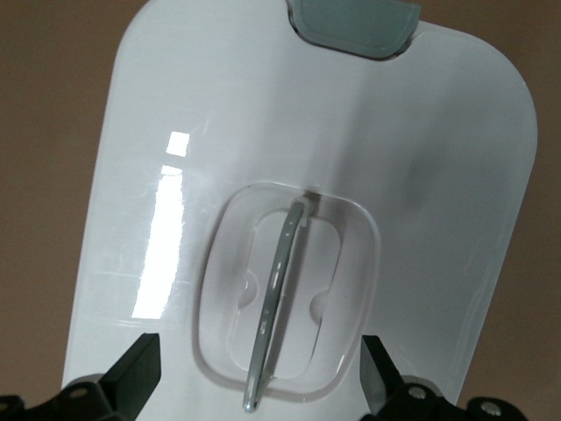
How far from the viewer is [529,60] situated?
0.318 metres

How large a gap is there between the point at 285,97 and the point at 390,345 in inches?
6.16

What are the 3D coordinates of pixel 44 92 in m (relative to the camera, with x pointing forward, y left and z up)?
(0.325, 0.231, 0.118)

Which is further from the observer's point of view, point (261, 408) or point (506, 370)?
point (506, 370)

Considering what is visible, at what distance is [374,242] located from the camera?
0.194 metres

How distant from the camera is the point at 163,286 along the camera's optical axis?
19.5 centimetres

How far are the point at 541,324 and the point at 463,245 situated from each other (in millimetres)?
237

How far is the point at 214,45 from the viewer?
7.07 inches

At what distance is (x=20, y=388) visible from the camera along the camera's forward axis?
368mm

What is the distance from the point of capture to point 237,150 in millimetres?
187

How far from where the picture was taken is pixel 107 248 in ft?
0.626

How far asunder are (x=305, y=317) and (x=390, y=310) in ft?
0.166

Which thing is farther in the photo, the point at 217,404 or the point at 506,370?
the point at 506,370

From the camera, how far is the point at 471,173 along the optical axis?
0.624 feet

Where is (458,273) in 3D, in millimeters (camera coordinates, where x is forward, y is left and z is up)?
(198, -102, -35)

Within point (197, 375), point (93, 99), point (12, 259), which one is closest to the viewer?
point (197, 375)

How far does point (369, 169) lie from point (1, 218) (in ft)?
1.212

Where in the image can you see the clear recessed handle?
(276,298)
